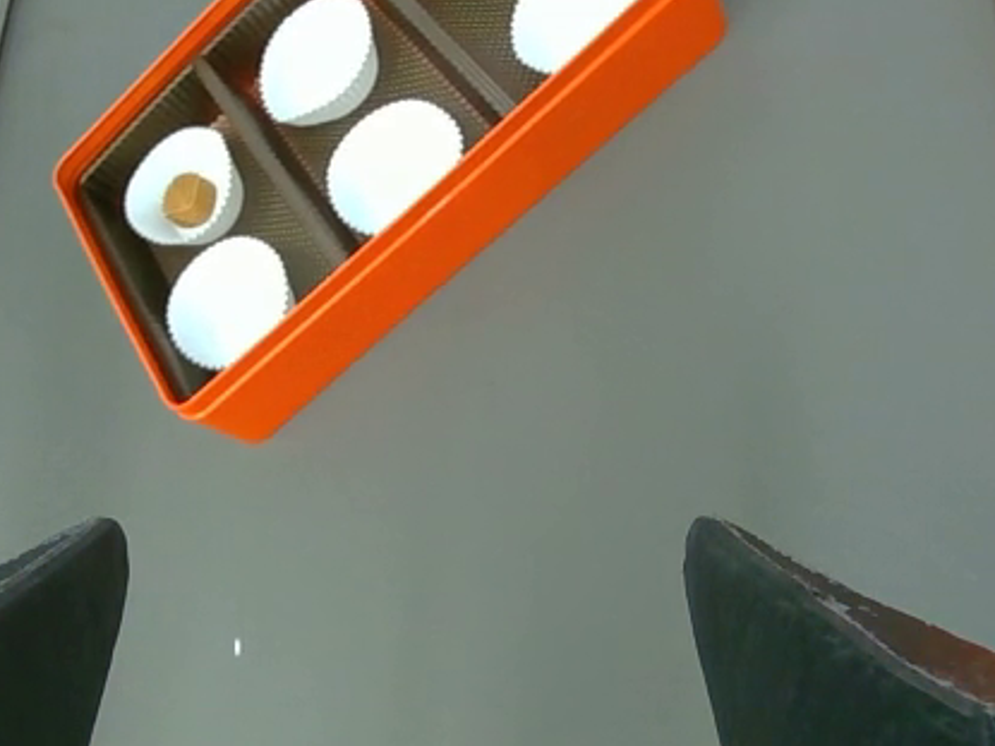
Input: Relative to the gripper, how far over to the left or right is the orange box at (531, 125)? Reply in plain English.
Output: From here, 5.0 centimetres right.
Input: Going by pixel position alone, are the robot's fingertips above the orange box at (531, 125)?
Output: No.
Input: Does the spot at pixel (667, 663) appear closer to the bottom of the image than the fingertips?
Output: Yes.
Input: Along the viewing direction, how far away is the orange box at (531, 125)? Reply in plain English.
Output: Maybe 41.0 centimetres.
